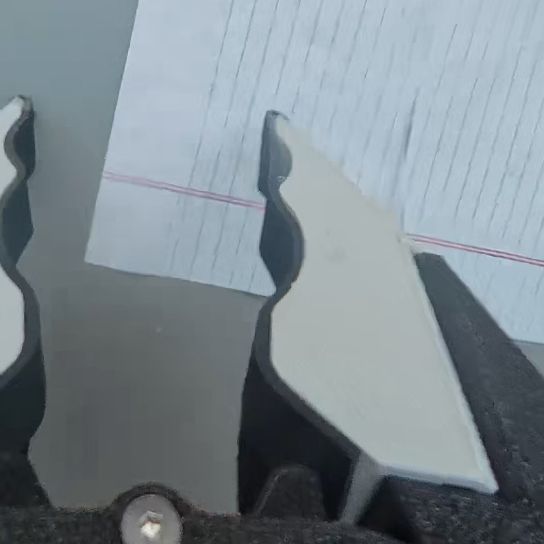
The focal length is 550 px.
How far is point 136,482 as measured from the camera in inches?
7.22

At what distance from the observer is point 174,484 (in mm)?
189

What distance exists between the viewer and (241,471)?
19.6cm

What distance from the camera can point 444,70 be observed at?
18.1cm

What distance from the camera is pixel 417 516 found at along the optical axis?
67 millimetres

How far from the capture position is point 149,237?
6.29 inches

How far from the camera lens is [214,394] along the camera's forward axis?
7.26 inches
